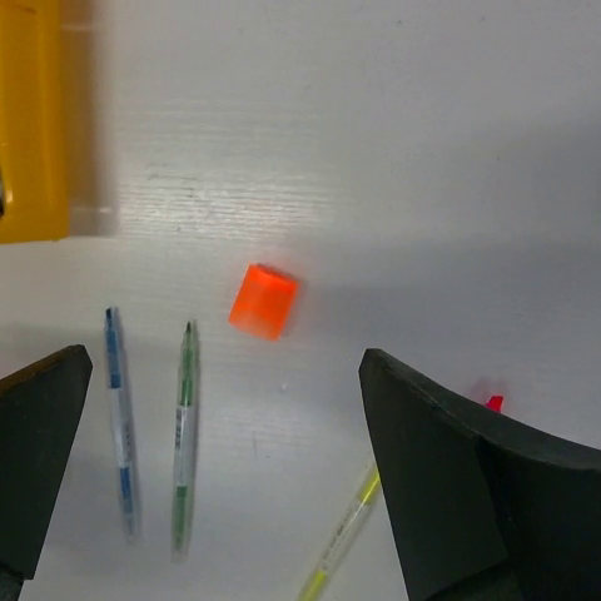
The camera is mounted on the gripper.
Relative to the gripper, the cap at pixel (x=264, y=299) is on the right.
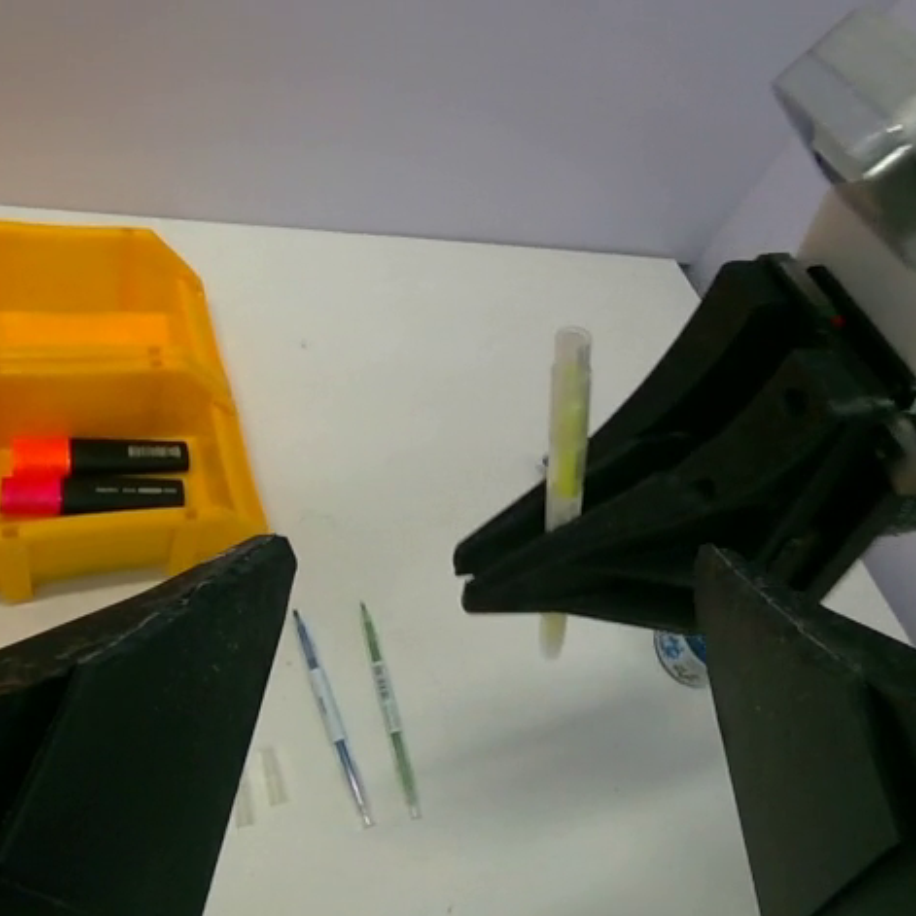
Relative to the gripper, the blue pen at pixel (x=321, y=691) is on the left.
